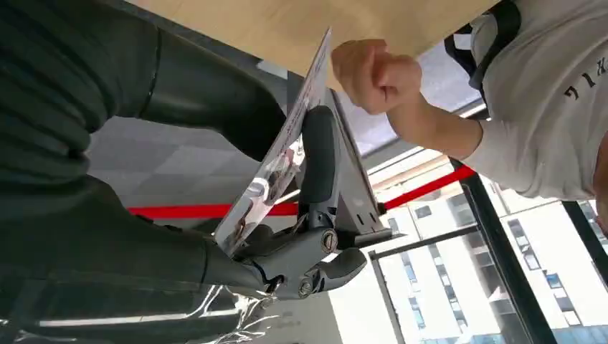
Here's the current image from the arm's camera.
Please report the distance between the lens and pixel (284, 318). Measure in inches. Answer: around 133.6 inches
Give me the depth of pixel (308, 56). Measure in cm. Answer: around 48.5 centimetres
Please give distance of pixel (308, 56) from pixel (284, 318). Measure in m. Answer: around 3.412 metres
